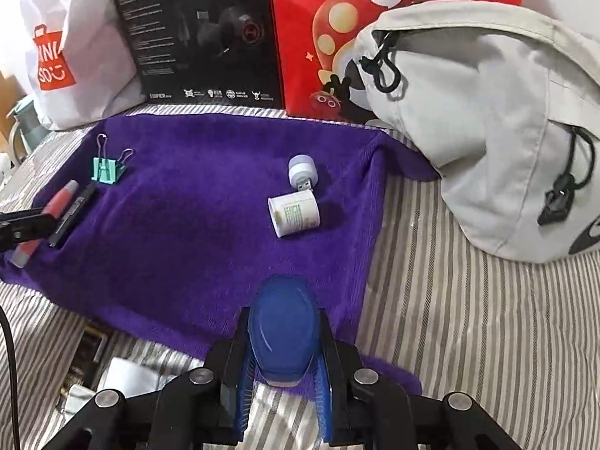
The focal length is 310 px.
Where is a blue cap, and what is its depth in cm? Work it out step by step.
Location: (284, 312)
Edges: (248, 331), (318, 331)
Size in the image = 318 - 248 = 70 px
Actual size ≈ 2.2 cm
Distance = focal length × actual size / size in the image = 310 × 2.2 / 70 = 9.7 cm
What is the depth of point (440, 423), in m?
0.061
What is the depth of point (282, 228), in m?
0.215
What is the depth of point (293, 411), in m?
0.164
